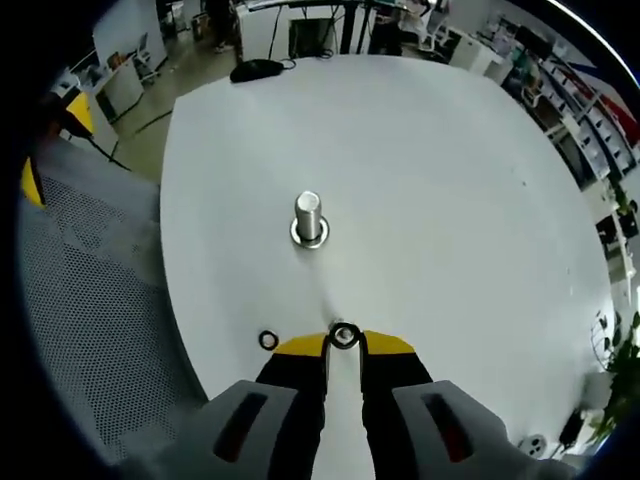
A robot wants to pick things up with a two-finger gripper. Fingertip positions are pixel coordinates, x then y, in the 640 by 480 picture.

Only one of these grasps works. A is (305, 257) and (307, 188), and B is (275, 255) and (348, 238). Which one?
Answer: A

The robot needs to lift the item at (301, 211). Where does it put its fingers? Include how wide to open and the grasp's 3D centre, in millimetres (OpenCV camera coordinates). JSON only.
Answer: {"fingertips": [[270, 218], [348, 223]], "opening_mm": 65, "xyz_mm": [-23, -16, 172]}

